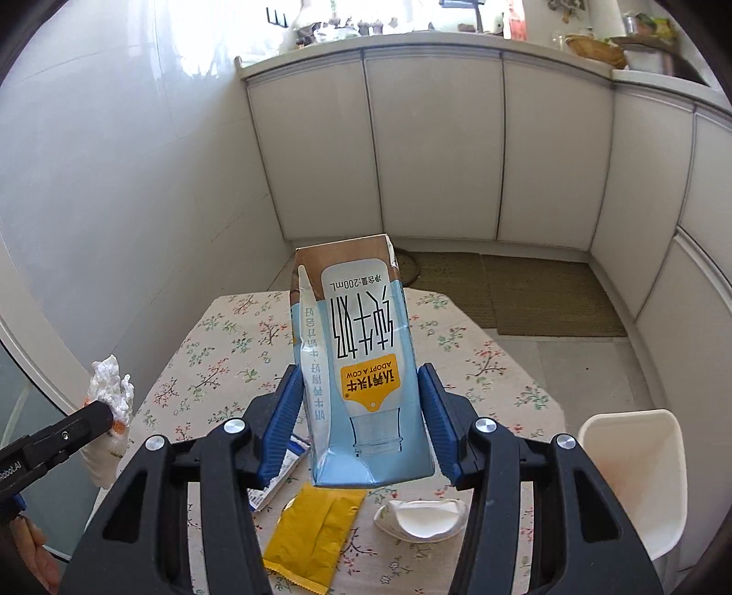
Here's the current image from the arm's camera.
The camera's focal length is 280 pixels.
Which of these two is further from the camera: the light-blue milk carton at (x=361, y=366), the crushed white paper cup at (x=423, y=519)?
Answer: crushed white paper cup
Estimate the camera's range to the yellow sachet at (x=313, y=535). (Unit: inches) A rough figure will do. Just the number.
Answer: 8
Given the mat at (x=539, y=293) and the table at (x=484, y=366), return the one farther from the camera.
Answer: mat
is the camera less than 10 in away from the spot at pixel (x=173, y=197)
Answer: No
From the camera, how far is the spot at pixel (x=387, y=404), in inches? A rough figure will do. Just the number.
Answer: 4
Which has the lower depth value, the spot at pixel (x=123, y=293) or the spot at pixel (x=298, y=130)?
Answer: spot at pixel (x=123, y=293)
